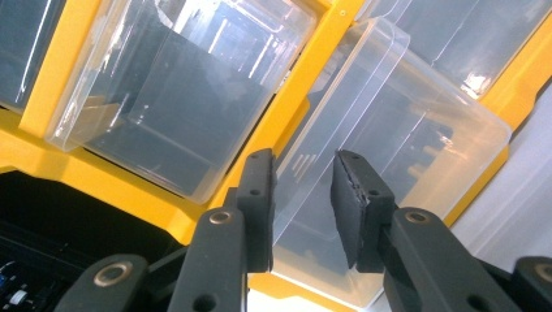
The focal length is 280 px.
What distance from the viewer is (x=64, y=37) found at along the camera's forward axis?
0.390 ft

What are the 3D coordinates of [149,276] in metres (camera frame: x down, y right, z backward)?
(0.025, -0.027, -0.059)

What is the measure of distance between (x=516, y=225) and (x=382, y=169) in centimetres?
6.3

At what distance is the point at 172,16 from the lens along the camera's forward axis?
0.130m

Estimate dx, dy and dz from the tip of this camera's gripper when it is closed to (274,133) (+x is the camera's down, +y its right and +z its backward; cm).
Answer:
(-1.9, -1.1, -2.5)

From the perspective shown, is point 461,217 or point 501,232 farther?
point 461,217

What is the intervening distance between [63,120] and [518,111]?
0.711ft

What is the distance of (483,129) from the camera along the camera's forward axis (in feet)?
0.350

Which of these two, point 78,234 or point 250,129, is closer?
point 250,129

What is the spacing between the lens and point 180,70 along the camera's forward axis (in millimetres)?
138

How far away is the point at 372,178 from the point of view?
0.083m

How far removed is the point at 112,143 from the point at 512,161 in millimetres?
204

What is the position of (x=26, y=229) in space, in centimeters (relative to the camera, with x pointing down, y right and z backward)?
(27.5, -93.5, -105.0)

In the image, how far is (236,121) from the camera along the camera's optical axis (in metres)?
0.145

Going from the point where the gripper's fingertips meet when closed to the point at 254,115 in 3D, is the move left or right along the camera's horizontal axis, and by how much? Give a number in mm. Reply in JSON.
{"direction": "left", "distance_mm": 21}

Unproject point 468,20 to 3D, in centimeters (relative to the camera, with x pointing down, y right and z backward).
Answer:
(-7.4, 10.4, -15.2)

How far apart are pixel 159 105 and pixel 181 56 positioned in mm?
27

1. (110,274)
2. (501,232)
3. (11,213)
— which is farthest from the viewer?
(11,213)

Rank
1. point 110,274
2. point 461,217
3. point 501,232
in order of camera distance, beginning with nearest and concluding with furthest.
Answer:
point 110,274 < point 501,232 < point 461,217

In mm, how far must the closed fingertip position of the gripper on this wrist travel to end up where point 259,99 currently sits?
49

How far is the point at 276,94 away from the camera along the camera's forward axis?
0.140 m

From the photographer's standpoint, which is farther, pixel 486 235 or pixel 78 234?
pixel 78 234

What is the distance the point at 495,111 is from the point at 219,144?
140 millimetres

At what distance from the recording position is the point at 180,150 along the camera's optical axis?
0.149 m

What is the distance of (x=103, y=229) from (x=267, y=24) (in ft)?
3.924

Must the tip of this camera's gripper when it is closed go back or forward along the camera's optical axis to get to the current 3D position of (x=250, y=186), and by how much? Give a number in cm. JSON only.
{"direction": "back", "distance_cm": 3.3}

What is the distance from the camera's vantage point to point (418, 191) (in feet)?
0.440
